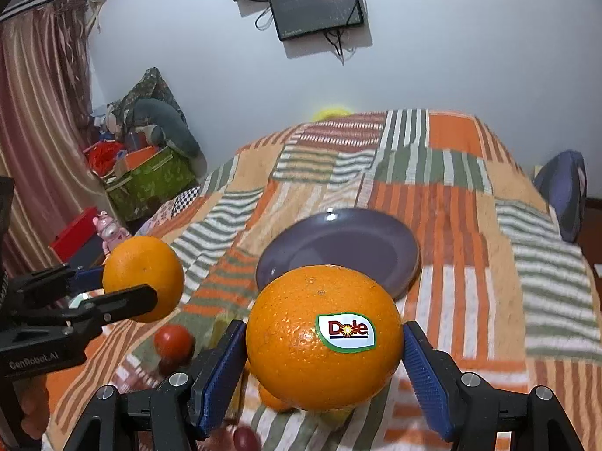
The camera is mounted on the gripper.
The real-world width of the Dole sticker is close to 14 millimetres.
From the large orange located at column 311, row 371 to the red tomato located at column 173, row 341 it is 236 millimetres.
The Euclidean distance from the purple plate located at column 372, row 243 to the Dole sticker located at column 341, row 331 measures 249 millimetres.
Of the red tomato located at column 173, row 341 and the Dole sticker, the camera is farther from the red tomato.
